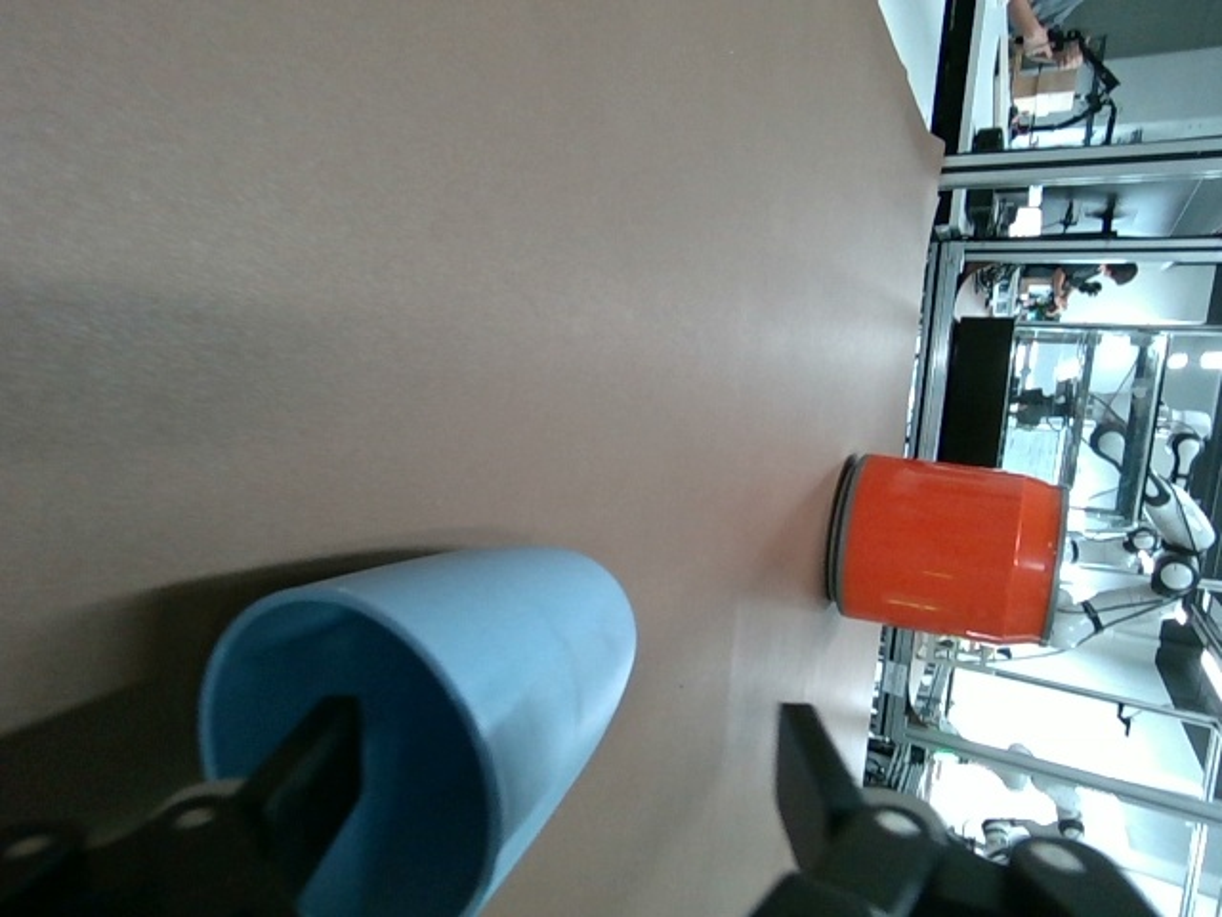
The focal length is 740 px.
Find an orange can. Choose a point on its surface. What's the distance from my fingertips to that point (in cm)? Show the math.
Where the fingertips would meet: at (570, 746), depth: about 16.4 cm
Orange can: at (940, 549), depth: about 68.1 cm
Ahead = object depth - fingertip depth = 68.1 - 16.4 = 51.7 cm
Right of the fingertips: about 30.9 cm
Down from the fingertips: about 1.4 cm
Distance = sqrt(ahead^2 + right^2 + down^2) = sqrt(51.7^2 + 30.9^2 + 1.4^2) = 60.2 cm
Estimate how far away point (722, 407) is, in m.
0.43
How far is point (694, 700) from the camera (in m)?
0.45
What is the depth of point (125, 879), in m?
0.10
